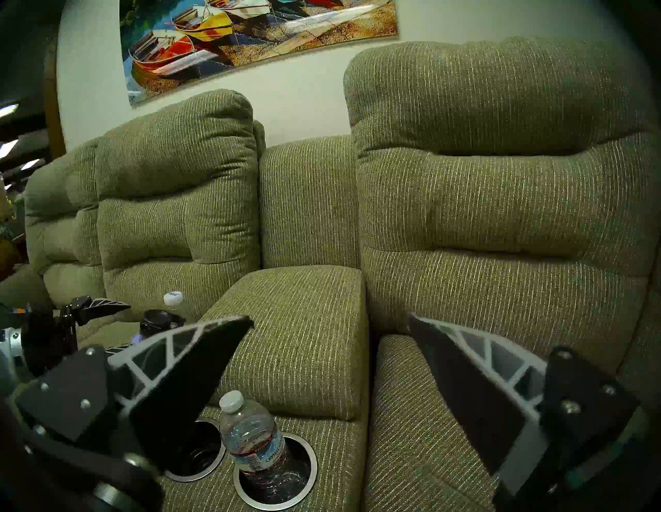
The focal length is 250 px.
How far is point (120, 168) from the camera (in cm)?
66.4
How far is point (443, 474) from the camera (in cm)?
27.6
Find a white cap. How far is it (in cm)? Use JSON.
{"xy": [230, 402], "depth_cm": 25.4}
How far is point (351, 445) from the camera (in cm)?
30.2
